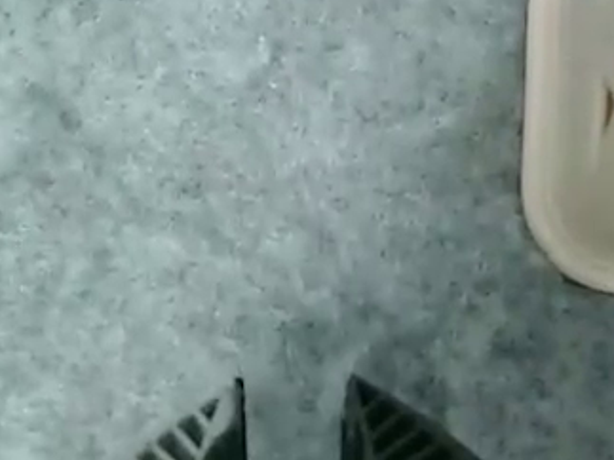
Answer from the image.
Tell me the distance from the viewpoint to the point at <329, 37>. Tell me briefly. Its depth is about 5.9 in.
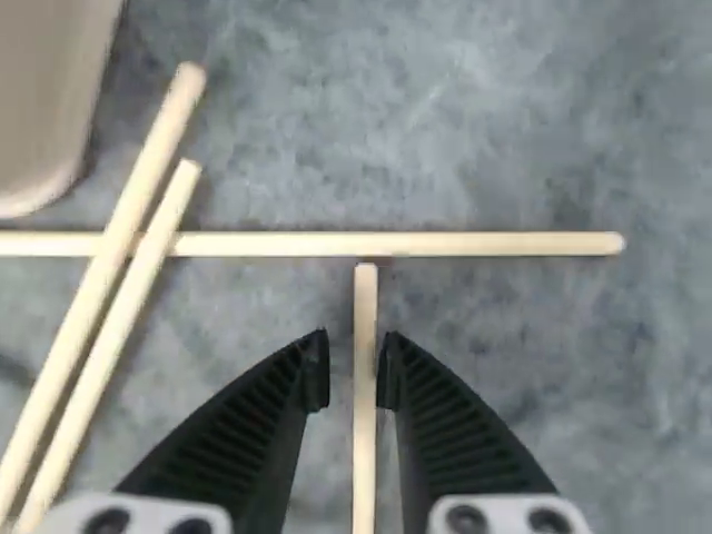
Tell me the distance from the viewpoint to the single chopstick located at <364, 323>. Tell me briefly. Its depth is about 5.0 in.
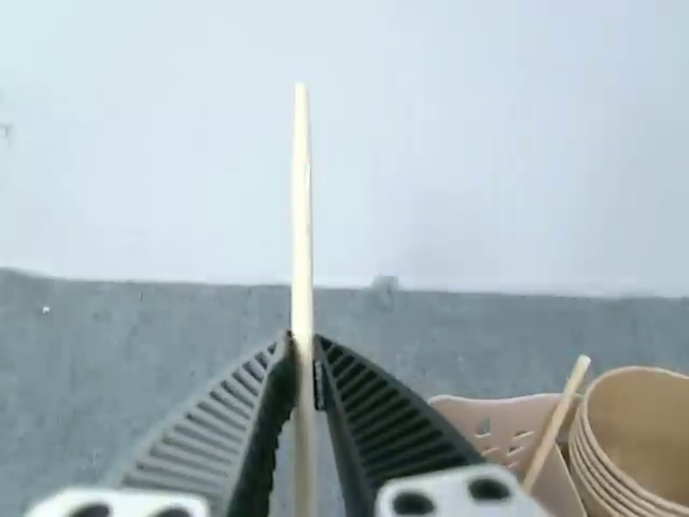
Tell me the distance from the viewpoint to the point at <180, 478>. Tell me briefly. Its depth is about 3.1 in.
